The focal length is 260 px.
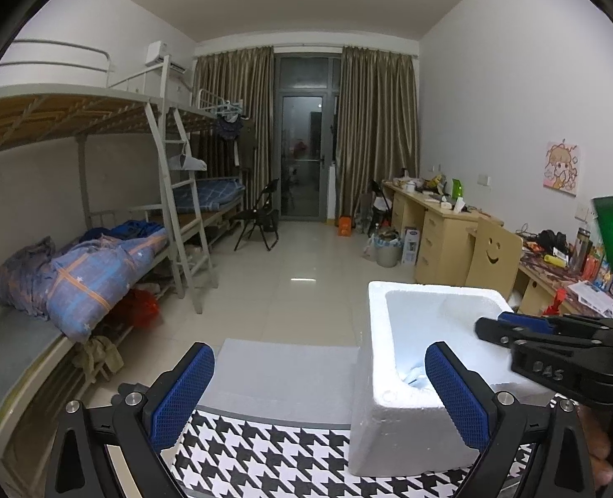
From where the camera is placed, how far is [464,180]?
2130 mm

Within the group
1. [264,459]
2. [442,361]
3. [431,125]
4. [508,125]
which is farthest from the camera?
[431,125]

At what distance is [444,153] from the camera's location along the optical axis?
99.57 inches

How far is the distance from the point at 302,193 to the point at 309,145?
72.8 cm

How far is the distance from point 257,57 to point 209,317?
3494 millimetres

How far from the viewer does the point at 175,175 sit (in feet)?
8.666

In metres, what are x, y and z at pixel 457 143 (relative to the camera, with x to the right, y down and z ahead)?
(1.564, -1.147, 2.198)

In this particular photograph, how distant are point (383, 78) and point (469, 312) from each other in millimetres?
3794

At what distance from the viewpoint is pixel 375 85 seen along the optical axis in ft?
9.893

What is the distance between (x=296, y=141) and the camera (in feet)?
11.648

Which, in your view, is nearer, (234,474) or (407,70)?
(234,474)

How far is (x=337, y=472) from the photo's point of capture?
0.655 feet

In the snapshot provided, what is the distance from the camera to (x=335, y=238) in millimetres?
3241

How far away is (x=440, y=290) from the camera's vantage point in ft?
0.881

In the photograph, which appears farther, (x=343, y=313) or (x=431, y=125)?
(x=431, y=125)

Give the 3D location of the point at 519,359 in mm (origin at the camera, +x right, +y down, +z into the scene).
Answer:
(112, 56, 91)

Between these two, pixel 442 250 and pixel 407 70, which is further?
pixel 407 70

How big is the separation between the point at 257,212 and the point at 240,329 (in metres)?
1.654

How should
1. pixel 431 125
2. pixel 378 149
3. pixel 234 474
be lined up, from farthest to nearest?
pixel 378 149
pixel 431 125
pixel 234 474

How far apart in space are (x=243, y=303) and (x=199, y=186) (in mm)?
2039

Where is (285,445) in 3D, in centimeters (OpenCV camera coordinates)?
(-2.9, 22.9, 23.6)

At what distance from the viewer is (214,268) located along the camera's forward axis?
2368 millimetres

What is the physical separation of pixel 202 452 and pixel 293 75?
4.089 m
